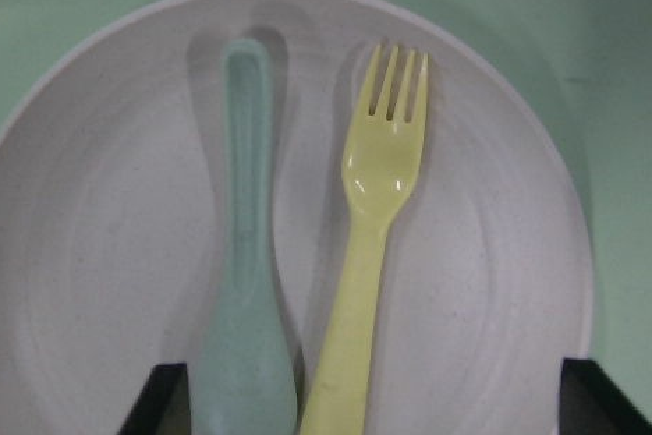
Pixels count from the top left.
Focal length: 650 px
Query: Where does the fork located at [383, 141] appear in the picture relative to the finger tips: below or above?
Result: Above
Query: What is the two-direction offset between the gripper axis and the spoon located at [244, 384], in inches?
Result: 1.5 inches to the left / 1.2 inches down
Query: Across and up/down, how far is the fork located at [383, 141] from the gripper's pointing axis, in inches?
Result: 0.3 inches to the right / 2.1 inches up
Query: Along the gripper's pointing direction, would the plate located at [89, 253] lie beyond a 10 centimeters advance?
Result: Nope
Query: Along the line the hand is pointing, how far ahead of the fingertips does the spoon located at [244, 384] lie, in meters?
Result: 0.059 meters
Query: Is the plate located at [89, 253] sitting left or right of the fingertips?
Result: Left
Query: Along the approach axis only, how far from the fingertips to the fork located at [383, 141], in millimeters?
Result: 58 millimeters
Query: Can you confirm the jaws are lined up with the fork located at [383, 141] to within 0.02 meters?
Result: Nope
